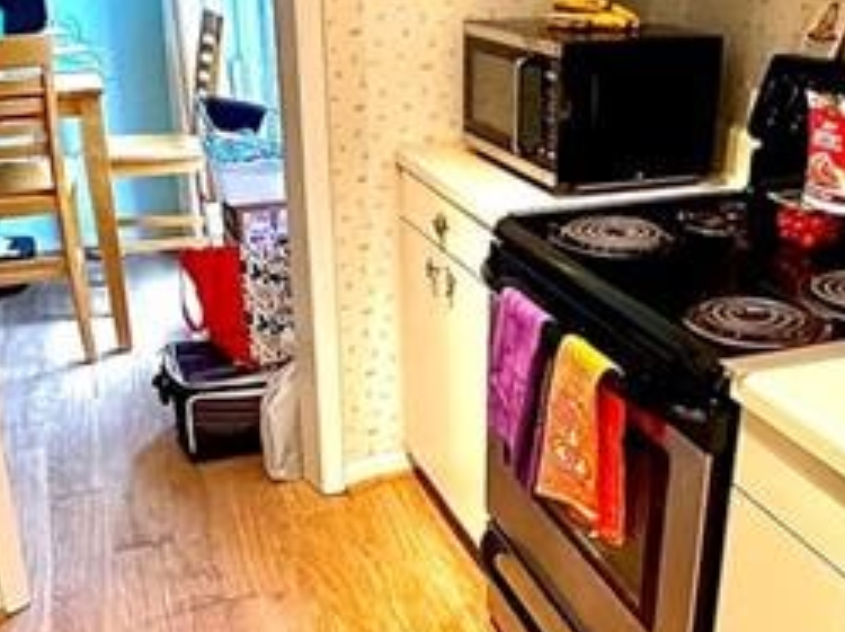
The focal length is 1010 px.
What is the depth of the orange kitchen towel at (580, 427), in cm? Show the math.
Edges: (581, 336), (581, 529)
Actual span: about 29.4 cm
Span in pixels = 529 - 336 = 193 px
Distance from the camera = focal length * actual span / span in pixels = 1010 * 29.4 / 193 = 153.9 cm
